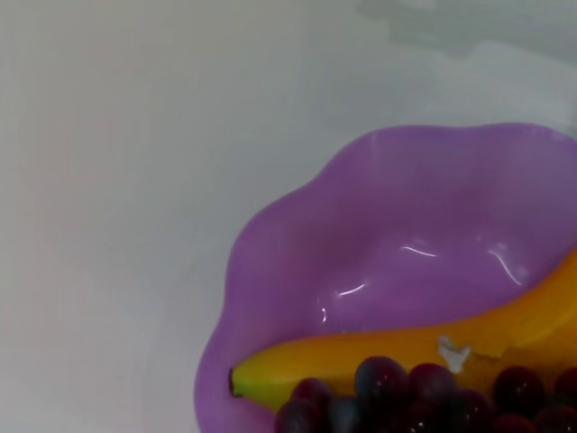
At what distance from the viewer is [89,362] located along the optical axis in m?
0.306

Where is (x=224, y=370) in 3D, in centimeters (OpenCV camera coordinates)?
(-2.9, 7.6, 27.6)

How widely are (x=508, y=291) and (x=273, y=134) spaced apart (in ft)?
0.513

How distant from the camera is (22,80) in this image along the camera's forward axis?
377 mm

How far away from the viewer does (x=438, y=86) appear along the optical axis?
0.319 m

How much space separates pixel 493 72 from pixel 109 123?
235mm

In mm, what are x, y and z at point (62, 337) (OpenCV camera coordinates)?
(-124, 67, 313)

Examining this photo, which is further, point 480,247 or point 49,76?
point 49,76

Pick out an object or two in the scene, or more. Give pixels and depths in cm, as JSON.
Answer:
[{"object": "plate", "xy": [406, 198], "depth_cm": 29.4}, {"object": "banana", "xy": [397, 346], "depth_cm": 23.8}]

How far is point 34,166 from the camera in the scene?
353mm

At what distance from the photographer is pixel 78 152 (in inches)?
13.79

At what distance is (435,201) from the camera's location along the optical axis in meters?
0.292

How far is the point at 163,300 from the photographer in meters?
0.309

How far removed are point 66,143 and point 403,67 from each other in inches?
8.49

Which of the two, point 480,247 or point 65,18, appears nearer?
point 480,247

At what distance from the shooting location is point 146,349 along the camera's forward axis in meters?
0.302

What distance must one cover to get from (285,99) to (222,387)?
0.172m
